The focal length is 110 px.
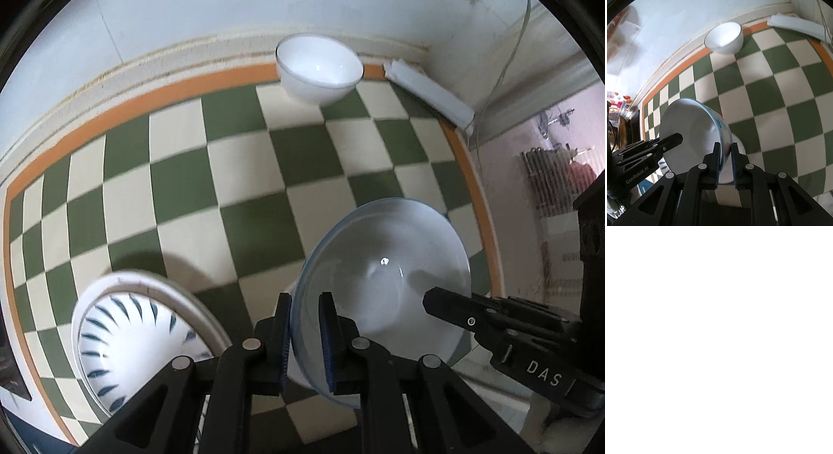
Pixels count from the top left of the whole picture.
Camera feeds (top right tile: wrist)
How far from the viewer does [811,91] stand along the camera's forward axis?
16.2 centimetres

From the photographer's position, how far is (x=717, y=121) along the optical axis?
0.354ft

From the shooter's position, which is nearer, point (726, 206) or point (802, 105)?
point (802, 105)

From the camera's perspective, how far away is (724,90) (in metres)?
0.268

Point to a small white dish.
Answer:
(727,173)

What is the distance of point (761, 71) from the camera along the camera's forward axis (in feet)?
0.737

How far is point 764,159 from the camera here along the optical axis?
0.199 m

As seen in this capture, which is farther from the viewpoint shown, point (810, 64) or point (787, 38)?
point (787, 38)

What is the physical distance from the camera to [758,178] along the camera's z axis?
5.8 centimetres

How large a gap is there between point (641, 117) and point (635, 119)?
153mm

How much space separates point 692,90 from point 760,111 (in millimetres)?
212

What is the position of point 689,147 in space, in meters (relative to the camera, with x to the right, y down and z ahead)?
(-0.054, 0.058, 0.172)

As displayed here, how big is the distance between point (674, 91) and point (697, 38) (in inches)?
8.37

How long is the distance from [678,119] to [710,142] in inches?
2.41

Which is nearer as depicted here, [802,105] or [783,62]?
[802,105]

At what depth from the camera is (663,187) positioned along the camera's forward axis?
0.051 m

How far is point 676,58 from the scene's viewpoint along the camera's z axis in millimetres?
375

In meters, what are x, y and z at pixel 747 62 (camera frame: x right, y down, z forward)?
(0.068, -0.130, 0.244)

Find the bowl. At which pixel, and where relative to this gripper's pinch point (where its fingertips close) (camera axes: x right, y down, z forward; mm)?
(689, 132), offset (-58, -11, 44)
